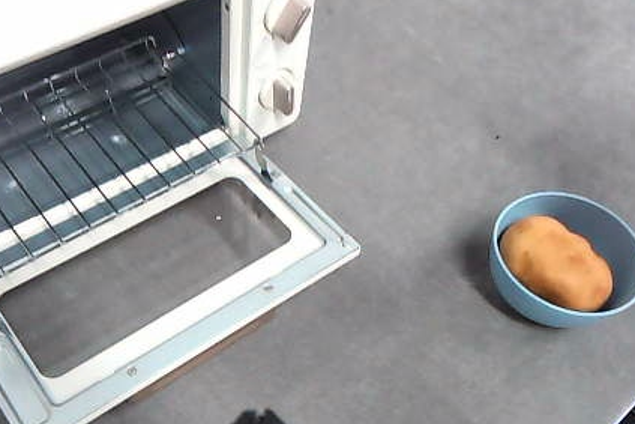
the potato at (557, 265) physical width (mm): 60
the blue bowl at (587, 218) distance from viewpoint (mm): 576
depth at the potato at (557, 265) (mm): 540
